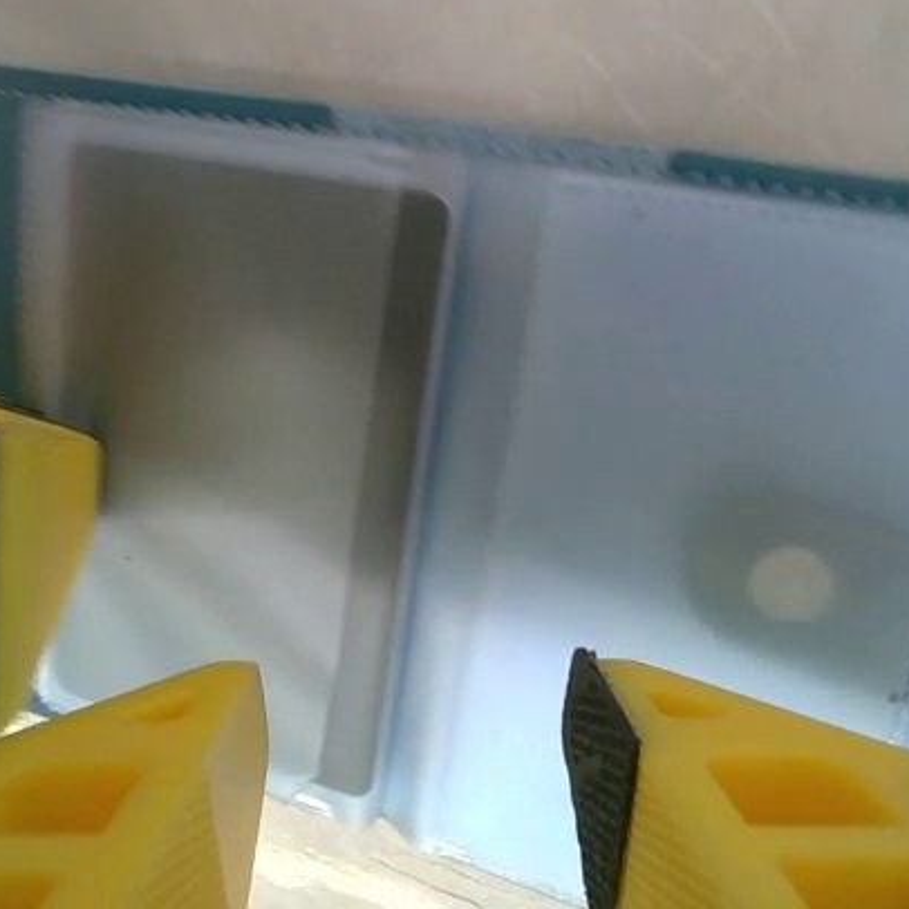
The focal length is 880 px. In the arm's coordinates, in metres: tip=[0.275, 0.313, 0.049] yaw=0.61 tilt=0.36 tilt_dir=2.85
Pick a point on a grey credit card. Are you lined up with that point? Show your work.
Grey credit card: at (238, 462)
Going straight down, the gripper lands at: (473, 579)
Gap right in the picture ≈ -0.036 m
Gap up in the picture ≈ 0.015 m
Picture right, in the arm's axes = (cos(yaw), sin(yaw)) = (cos(0.61), sin(0.61)) = (0.820, 0.573)
Picture up, in the arm's axes = (-sin(yaw), cos(yaw)) = (-0.573, 0.820)
Move = gap right × picture right + gap up × picture up = -0.036 × (0.820, 0.573) + 0.015 × (-0.573, 0.820) = (-0.038, -0.008) m
New position = tip + move = (0.275, 0.313) + (-0.038, -0.008) = (0.237, 0.305) m
Distance to move = √((-0.038)² + (-0.008)²) = 0.039 m
Lined up (within 0.02 m)? 0.039 ≥ 0.02, so no
